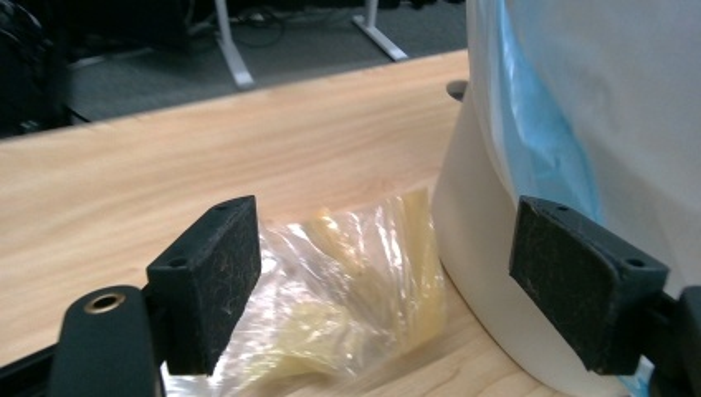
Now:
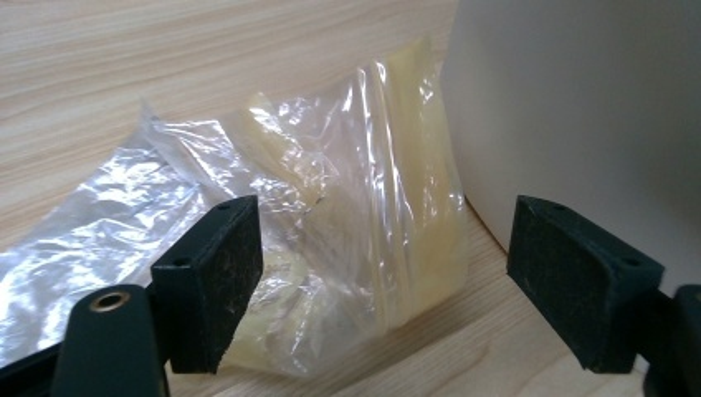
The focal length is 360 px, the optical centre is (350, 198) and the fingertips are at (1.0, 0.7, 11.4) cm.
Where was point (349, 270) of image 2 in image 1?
[377, 319]
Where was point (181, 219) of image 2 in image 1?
[269, 282]
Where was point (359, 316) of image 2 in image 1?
[383, 346]
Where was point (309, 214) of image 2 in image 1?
[353, 282]
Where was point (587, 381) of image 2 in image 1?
[518, 391]
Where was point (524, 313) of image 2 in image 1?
[482, 349]
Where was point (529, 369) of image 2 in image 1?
[483, 383]
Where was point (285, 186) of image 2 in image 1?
[338, 264]
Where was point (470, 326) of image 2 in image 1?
[448, 356]
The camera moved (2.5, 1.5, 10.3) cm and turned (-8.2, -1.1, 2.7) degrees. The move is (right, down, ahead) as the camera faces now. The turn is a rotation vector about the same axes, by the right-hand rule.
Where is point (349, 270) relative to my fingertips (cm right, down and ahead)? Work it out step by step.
Same point in image 1: (377, 319)
Lens distortion: small
With the camera's turn undone = (377, 319) rotated by (8.2, 1.1, -2.7) degrees = (387, 263)
Disparity in x = 387 − 349 = 38 px
Pixels from centre = 387 − 350 = 37 px
Depth = (focal length × move right − pixels from centre × move ahead) / disparity = (360 × 2.5 − 37 × 10.3) / 38 = (900 − 381.1) / 38 = 518.9 / 38 = 13.7 cm
Right of the camera = (x − centre x) × depth / focal length = (349 − 350) × 13.7 / 360 = 0.0 cm
Down from the camera = (y − centre y) × depth / focal length = (270 − 198) × 13.7 / 360 = 2.7 cm
From the fingertips = (right, down, depth) − fingertips = (0.0, 2.7, 13.7) − (1.0, 0.7, 11.4) = (-1.0, 2.0, 2.3) cm
Between the fingers? no
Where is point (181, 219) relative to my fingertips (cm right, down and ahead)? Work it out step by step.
Same point in image 1: (269, 282)
Lens distortion: small
With the camera's turn undone = (269, 282) rotated by (8.2, 1.1, -2.7) degrees = (281, 232)
Disparity in x = 281 − 181 = 100 px
Pixels from centre = 281 − 350 = -69 px
Depth = (focal length × move right − pixels from centre × move ahead) / disparity = (360 × 2.5 − (-69) × 10.3) / 100 = (900 − (-710.7)) / 100 = 1610.7 / 100 = 16.1 cm
Right of the camera = (x − centre x) × depth / focal length = (181 − 350) × 16.1 / 360 = -7.6 cm
Down from the camera = (y − centre y) × depth / focal length = (219 − 198) × 16.1 / 360 = 0.9 cm
From the fingertips = (right, down, depth) − fingertips = (-7.6, 0.9, 16.1) − (1.0, 0.7, 11.4) = (-8.6, 0.2, 4.7) cm
Between the fingers? no
